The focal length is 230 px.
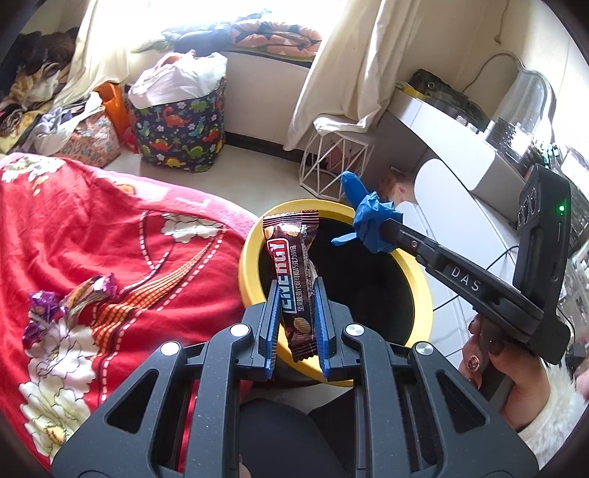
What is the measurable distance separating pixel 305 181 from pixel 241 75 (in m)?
0.756

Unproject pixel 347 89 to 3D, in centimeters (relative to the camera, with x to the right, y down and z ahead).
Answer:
(27.6, -74.6, 97.8)

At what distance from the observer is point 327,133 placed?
101.2cm

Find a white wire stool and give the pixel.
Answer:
(335,162)

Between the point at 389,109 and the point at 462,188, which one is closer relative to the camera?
the point at 462,188

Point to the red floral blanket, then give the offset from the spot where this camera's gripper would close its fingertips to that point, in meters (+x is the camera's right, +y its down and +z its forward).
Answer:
[110,228], offset (-0.231, -0.042, 0.086)

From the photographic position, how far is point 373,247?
19.1 cm

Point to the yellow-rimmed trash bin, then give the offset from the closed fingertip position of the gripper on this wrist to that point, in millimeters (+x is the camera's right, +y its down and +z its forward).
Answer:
(254, 243), offset (-44, -25, 117)

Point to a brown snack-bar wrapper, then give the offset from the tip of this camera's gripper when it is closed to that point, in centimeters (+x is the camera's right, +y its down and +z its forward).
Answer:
[295,272], offset (0.1, -1.6, -2.2)

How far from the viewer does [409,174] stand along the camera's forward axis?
1.176 metres

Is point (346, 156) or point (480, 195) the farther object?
point (346, 156)

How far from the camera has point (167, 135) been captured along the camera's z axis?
890 millimetres

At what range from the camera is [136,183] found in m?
0.293

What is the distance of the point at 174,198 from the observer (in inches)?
11.58

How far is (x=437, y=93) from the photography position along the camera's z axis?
819 mm

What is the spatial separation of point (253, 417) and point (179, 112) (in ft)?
3.545

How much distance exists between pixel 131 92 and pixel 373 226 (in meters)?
1.149

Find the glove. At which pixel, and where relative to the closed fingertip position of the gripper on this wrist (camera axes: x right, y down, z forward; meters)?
(368,213), offset (0.061, -0.051, 0.048)

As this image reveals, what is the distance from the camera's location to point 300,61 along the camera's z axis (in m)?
0.992

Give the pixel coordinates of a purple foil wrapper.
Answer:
(70, 298)

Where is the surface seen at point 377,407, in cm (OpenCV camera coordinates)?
(2.1, 4.5, 4.2)

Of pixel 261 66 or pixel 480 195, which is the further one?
pixel 261 66

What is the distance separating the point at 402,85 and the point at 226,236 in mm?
1233
